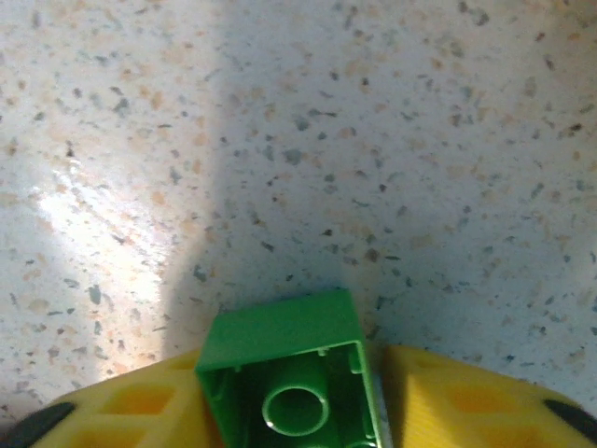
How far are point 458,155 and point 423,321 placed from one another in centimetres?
4.1

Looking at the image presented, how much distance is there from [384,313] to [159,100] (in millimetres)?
70

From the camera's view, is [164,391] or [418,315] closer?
[164,391]

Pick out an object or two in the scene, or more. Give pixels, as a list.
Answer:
- green lego [284, 359]

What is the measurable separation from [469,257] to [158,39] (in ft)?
0.269

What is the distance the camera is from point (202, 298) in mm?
88

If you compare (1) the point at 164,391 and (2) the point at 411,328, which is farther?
(2) the point at 411,328

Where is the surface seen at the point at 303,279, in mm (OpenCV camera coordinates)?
(1, 12, 87)

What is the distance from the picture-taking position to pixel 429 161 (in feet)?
0.258

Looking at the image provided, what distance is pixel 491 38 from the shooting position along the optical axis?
7.1 centimetres

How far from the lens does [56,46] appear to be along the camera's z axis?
7.1cm

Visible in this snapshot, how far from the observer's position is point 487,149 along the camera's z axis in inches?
3.07

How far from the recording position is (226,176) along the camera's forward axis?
79 mm

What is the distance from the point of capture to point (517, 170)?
0.260 feet

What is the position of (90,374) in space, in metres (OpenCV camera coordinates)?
(-0.055, 0.039, 0.095)

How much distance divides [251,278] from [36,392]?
0.222 feet

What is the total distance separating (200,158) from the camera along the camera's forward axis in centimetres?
7.8
